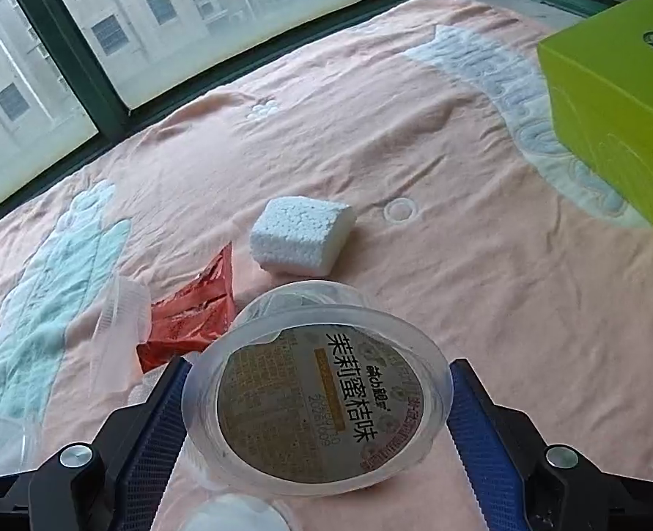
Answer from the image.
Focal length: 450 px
Prompt: From this vantage point, how far off is pixel (532, 327) in inches? A rough figure will do. Just the number.
Response: 9

Prompt: Compute the depth of pixel (373, 224) in camera coordinates. Measure in inches. A rough figure will do. Just the number.
Response: 13

Prompt: How far from the camera would you say pixel (449, 122) is in inches? A rough figure will do. Just the number.
Response: 15

Prompt: In this picture, how far from the camera is pixel (293, 169) in inches? A rough figure will do. Just the number.
Response: 16

Prompt: Say how far pixel (449, 122) is from pixel (532, 327). Measure in inches. A rough figure will do. Just the number.
Response: 9

Prompt: Kindly provide the distance between pixel (347, 190) and pixel (293, 169). Measure in inches. A rough figure will do. Just the number.
Response: 3

